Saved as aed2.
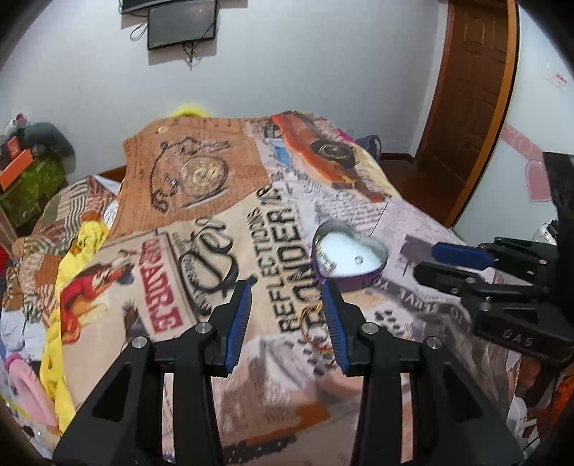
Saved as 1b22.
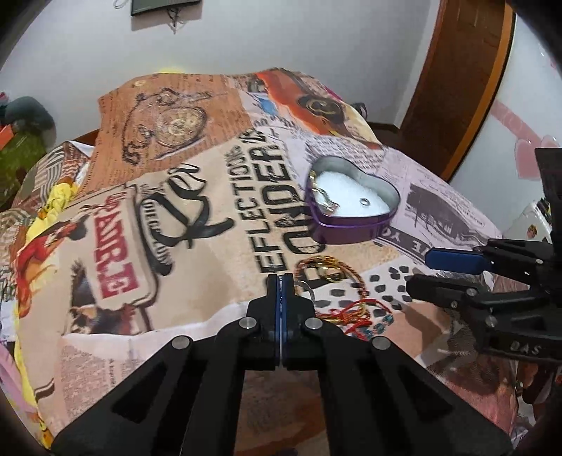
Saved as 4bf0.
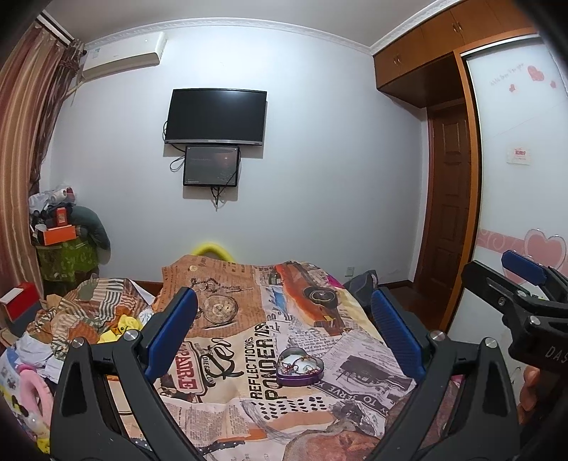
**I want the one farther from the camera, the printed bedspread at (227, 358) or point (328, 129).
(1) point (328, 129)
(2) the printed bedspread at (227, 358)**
(1)

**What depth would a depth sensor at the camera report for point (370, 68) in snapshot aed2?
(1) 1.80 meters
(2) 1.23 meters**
(2)

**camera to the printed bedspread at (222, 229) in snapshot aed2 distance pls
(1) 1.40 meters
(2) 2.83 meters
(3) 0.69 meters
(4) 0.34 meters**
(4)

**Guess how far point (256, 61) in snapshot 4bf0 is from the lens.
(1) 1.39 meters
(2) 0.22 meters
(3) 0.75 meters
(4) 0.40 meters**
(1)

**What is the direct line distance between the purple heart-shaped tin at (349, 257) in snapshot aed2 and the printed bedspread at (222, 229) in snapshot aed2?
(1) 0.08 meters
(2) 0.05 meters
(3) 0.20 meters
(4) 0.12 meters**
(3)

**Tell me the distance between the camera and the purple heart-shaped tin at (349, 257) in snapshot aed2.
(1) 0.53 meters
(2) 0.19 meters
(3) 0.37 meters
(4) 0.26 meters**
(4)

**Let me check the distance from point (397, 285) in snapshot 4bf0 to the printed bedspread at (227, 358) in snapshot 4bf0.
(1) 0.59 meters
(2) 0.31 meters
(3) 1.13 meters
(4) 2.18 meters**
(4)

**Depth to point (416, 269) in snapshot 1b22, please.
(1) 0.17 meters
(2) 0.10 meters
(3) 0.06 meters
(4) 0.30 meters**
(1)

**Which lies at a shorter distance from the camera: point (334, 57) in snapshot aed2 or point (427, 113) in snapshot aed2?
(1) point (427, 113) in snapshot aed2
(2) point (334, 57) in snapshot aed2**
(2)

